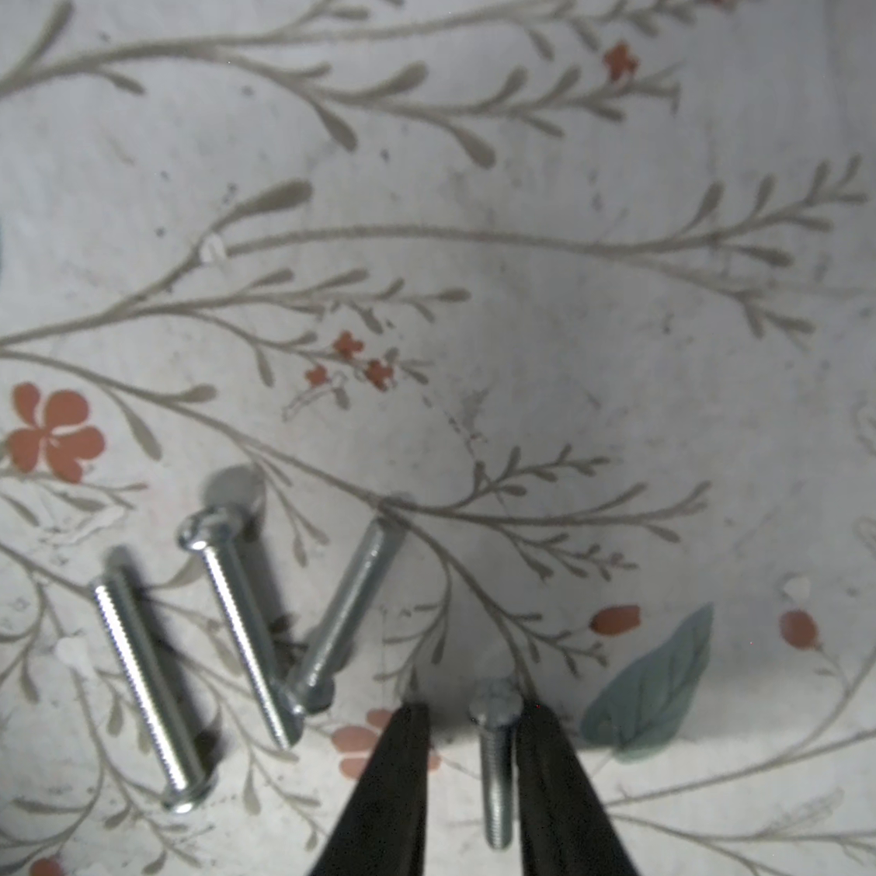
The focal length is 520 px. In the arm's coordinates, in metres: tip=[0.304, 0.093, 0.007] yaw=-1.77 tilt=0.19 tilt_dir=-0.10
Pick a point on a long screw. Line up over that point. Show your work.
Long screw: pixel (496, 706)
Where the gripper would land: (483, 736)
Gap right in the picture: about 0.002 m
Gap up in the picture: about 0.006 m
Picture right, in the arm's axes = (cos(yaw), sin(yaw)) = (cos(-1.77), sin(-1.77)) = (-0.198, -0.980)
Picture up, in the arm's axes = (-sin(yaw), cos(yaw)) = (0.980, -0.198)
Move = gap right * picture right + gap up * picture up = 0.002 * (-0.198, -0.980) + 0.006 * (0.980, -0.198) = (0.005, -0.003) m
New position = tip + move = (0.304, 0.093) + (0.005, -0.003) = (0.309, 0.090) m
Length of the move = sqrt(0.005^2 + (-0.003)^2) = 0.006 m
Lined up before the move (within 0.02 m)? 0.006 < 0.02, so yes
